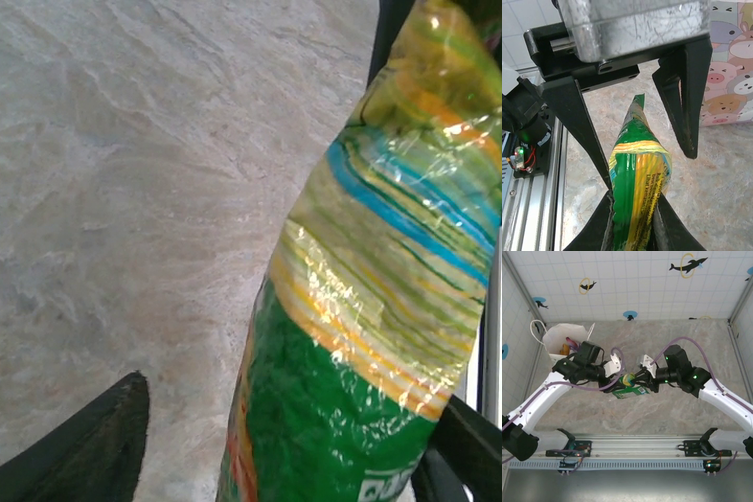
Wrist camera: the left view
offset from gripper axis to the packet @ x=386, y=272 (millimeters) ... 18 to the right, 39 up
